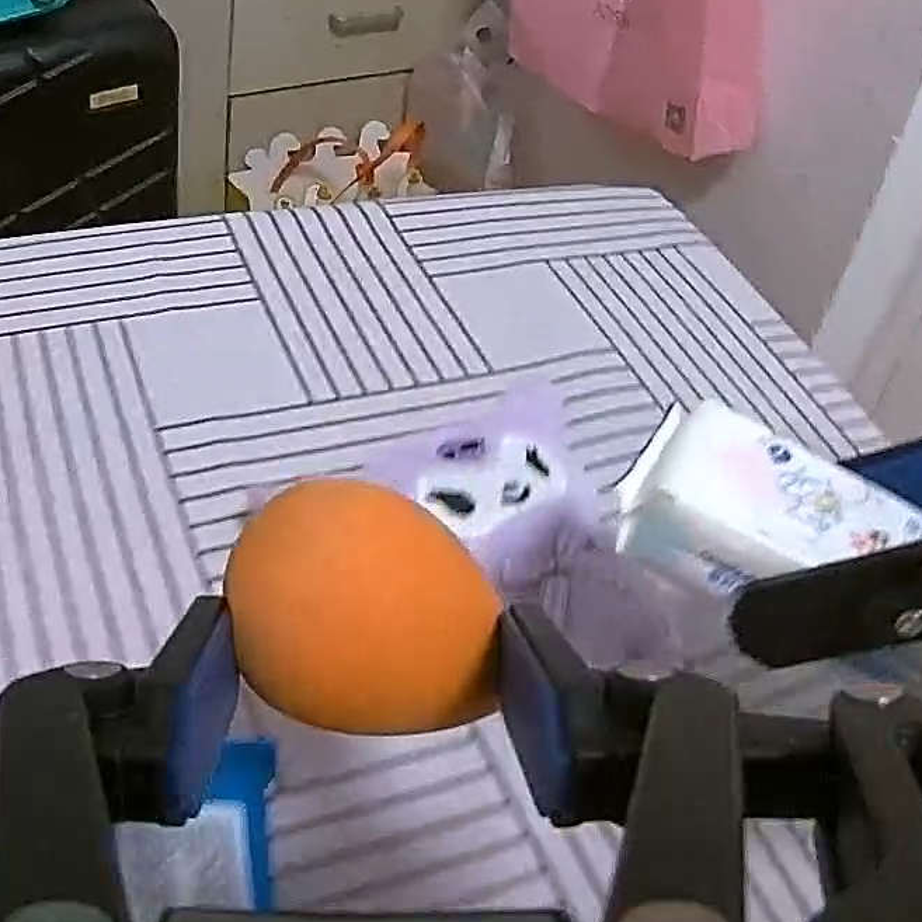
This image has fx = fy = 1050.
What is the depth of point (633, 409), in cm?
36.9
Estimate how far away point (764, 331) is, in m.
0.416
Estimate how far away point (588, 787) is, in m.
0.102
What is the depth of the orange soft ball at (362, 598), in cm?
15.5
